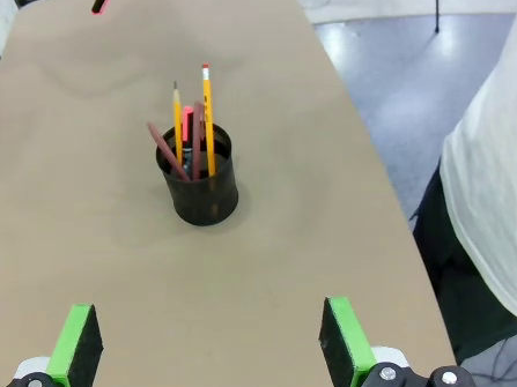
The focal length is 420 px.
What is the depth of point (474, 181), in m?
0.508
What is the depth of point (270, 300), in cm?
44.5
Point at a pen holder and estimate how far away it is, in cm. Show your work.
Pixel: (205, 201)
Opposite edges: (170, 191), (233, 167)
Span in the image = √((233 - 170)² + (191 - 167)²) = 67 px
True span ≈ 7.5 cm
Depth = focal length × true span / span in the image = 420 × 7.5 / 67 = 47.0 cm
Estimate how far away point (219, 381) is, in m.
0.406
